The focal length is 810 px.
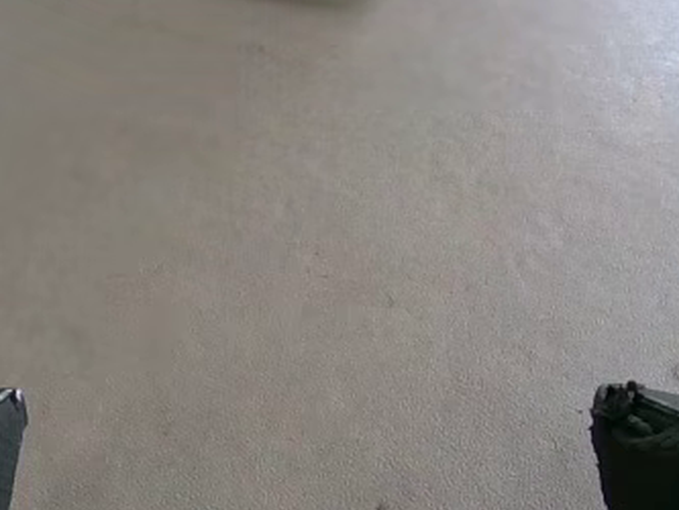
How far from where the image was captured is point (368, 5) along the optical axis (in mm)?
248

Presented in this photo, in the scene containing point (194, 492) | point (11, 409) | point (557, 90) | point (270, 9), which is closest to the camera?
point (11, 409)

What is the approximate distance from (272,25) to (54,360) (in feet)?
0.444

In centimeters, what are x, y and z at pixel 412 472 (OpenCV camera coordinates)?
(1.1, 3.4, 12.4)

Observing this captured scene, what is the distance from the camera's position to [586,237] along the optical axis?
16.7 cm

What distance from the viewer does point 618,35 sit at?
23.0cm

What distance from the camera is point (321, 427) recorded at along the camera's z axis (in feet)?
0.429

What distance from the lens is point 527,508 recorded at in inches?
4.68

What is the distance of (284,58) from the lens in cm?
22.5

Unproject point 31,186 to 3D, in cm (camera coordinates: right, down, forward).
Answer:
(-7.1, -1.6, 17.9)

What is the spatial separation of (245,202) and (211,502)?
7.6 centimetres

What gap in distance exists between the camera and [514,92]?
0.688ft

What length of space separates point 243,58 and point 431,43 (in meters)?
0.051

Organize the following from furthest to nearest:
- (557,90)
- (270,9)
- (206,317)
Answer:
(270,9), (557,90), (206,317)

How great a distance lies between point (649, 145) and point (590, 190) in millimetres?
23

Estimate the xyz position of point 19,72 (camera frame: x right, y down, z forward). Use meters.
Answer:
(-0.089, -0.051, 0.219)

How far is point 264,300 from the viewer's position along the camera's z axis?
153mm

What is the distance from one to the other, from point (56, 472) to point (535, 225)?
10.5 centimetres

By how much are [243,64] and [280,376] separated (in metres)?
0.112

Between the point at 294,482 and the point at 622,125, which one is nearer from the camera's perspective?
the point at 294,482

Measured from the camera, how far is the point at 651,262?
161 millimetres

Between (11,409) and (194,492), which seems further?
(194,492)

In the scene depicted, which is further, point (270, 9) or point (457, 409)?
point (270, 9)
